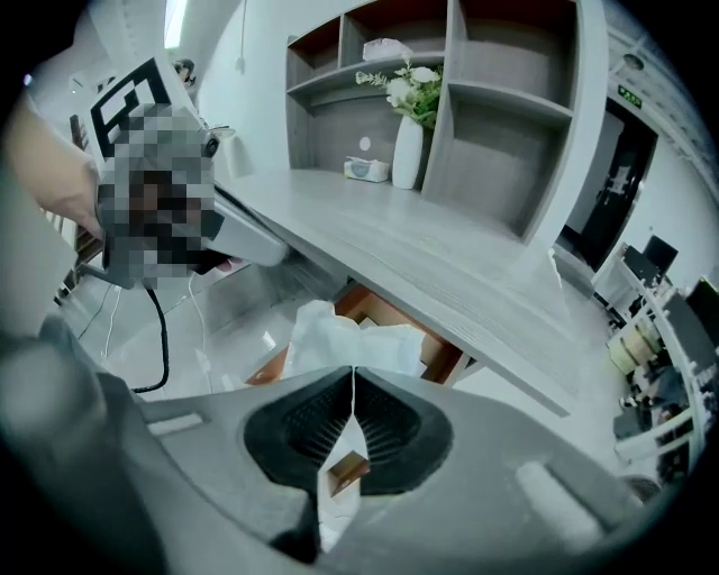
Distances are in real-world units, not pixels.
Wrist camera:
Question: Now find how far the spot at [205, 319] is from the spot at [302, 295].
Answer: 586 mm

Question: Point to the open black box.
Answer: I can't tell, because I don't see any open black box.

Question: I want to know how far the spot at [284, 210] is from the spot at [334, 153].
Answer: 530 mm

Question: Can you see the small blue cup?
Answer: No

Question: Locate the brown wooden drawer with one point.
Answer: [438, 354]

